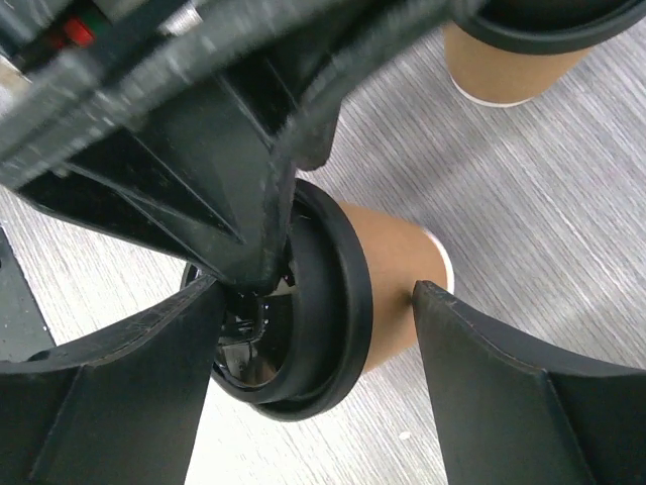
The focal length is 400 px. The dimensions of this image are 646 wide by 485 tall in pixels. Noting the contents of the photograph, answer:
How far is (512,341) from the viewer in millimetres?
87

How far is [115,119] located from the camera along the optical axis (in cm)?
6.0

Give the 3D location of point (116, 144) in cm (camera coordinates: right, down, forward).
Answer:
(-4.3, -2.0, 8.2)

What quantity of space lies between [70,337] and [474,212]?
0.29m

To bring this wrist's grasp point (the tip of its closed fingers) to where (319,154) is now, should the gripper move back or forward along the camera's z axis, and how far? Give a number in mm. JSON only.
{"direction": "forward", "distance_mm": 21}

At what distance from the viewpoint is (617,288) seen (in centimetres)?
20.9

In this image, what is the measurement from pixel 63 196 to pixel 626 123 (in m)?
0.26

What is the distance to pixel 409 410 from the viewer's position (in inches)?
9.05

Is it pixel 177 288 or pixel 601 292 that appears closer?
pixel 601 292

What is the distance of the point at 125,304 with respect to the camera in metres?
0.28

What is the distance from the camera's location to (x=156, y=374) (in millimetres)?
91

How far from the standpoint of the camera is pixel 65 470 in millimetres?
65

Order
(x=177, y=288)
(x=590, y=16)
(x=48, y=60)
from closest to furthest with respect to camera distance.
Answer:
(x=48, y=60), (x=590, y=16), (x=177, y=288)

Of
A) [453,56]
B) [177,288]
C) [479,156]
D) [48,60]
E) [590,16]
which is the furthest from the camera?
[177,288]

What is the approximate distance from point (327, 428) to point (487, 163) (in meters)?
0.18

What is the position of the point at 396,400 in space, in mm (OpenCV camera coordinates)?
(42, 93, 232)

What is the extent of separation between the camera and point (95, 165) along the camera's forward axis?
0.257 ft

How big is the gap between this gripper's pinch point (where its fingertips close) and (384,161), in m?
0.12

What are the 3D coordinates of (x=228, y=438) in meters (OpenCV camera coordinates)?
(-0.062, 0.127, 0.254)

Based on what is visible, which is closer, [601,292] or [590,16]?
[590,16]

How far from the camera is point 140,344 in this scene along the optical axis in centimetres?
8.4

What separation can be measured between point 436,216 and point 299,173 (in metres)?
0.09

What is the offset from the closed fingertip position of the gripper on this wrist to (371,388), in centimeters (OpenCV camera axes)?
(3.1, 6.9, 8.6)

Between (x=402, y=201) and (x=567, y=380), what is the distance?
0.19 metres

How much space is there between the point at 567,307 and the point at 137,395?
21.6cm

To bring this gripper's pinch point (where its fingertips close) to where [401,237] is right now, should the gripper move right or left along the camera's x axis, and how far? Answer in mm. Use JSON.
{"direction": "right", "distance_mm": 34}

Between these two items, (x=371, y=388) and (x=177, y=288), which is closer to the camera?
(x=371, y=388)
